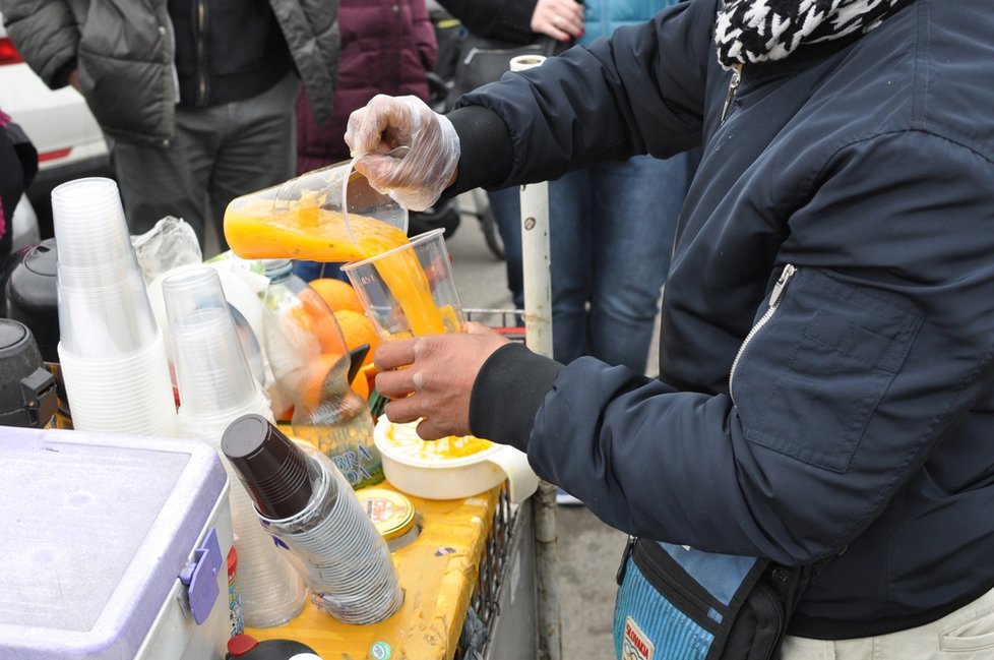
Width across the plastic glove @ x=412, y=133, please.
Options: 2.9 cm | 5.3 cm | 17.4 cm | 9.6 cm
9.6 cm
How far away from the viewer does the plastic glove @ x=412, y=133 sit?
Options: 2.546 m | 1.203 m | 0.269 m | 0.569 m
1.203 m
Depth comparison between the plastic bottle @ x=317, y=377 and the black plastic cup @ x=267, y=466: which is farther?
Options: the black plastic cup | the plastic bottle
the plastic bottle
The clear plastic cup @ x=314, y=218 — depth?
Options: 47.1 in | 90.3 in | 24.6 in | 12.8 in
47.1 in
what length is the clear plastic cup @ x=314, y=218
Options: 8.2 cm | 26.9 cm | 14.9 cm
14.9 cm
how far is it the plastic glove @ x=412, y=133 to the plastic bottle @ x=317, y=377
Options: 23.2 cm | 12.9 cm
23.2 cm
